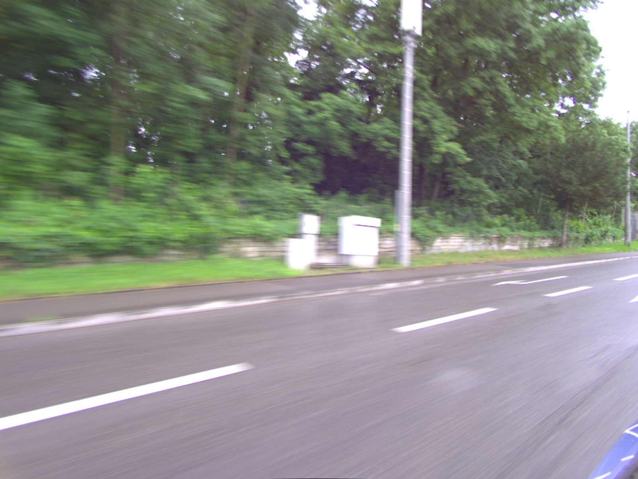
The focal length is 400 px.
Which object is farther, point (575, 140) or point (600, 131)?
point (575, 140)

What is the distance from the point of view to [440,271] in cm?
1439

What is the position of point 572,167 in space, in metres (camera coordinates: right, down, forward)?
(17.49, -4.79, 27.21)

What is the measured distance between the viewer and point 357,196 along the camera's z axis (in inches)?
934

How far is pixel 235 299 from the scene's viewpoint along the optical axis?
27.1ft

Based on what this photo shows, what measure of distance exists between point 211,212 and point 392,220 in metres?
8.94

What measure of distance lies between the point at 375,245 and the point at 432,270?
2358 mm

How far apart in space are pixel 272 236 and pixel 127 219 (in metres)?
4.67

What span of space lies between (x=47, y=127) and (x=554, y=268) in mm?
19646

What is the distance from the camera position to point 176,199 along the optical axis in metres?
12.6

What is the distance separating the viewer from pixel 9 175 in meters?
10.8

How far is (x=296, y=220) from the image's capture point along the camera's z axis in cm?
1499

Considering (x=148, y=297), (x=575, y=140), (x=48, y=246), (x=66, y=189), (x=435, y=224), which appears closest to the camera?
(x=148, y=297)

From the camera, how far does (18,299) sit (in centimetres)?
785

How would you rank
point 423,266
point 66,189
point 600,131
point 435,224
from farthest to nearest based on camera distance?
point 600,131, point 435,224, point 423,266, point 66,189

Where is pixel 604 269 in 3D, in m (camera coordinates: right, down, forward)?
(12.21, 1.22, 16.93)

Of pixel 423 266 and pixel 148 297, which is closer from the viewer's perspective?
pixel 148 297

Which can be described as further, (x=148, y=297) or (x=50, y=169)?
(x=50, y=169)

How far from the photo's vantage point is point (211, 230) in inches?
486

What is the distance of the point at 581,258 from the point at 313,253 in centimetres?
1675

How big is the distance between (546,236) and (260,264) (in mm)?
23431

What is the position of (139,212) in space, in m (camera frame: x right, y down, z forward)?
(-5.28, -0.77, 11.64)

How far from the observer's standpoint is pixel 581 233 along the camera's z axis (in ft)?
102
